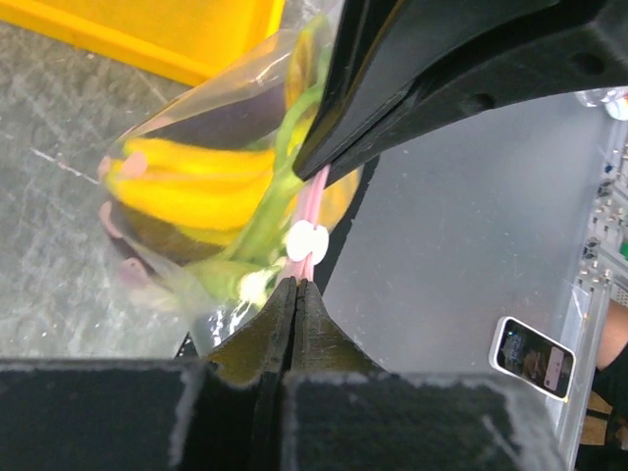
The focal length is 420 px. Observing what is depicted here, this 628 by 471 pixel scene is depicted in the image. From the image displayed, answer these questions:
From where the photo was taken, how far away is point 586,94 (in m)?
0.72

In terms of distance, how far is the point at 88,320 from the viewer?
0.41m

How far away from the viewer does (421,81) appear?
5.03 inches

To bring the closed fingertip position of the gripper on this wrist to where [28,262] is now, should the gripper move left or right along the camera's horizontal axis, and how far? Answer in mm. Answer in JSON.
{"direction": "left", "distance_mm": 264}

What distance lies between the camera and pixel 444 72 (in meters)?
0.12

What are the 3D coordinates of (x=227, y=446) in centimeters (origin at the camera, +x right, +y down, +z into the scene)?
(-1.0, 2.4, 4.7)

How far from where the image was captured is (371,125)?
0.466 ft

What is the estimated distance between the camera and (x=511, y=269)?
0.62m

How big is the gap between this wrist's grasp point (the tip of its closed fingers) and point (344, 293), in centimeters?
36.7

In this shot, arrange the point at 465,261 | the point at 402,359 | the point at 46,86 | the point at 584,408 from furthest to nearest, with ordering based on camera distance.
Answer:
the point at 584,408 → the point at 465,261 → the point at 402,359 → the point at 46,86

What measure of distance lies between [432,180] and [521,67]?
49.4 centimetres

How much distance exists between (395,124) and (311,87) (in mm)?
76

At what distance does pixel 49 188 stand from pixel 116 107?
108mm

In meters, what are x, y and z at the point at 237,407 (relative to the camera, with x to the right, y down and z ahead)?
(-0.008, 0.018, 0.045)

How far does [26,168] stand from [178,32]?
0.716ft

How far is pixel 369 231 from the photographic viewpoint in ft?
1.75

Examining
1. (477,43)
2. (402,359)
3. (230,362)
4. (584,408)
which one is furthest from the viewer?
(584,408)

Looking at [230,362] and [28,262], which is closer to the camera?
[230,362]

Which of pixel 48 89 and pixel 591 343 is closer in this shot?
pixel 48 89

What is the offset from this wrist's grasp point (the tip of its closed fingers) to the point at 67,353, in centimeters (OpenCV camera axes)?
(-22.9, 9.3, 24.9)

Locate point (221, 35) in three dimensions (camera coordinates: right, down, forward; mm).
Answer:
(-109, -235, 498)

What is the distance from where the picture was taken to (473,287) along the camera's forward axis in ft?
1.92

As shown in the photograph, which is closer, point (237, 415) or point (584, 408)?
point (237, 415)

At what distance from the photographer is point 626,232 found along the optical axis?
2.420 ft

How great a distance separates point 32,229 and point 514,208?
0.62 meters

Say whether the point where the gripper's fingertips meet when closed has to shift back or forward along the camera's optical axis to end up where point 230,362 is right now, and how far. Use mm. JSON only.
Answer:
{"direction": "back", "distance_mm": 71}

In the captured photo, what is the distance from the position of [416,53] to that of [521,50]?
27 millimetres
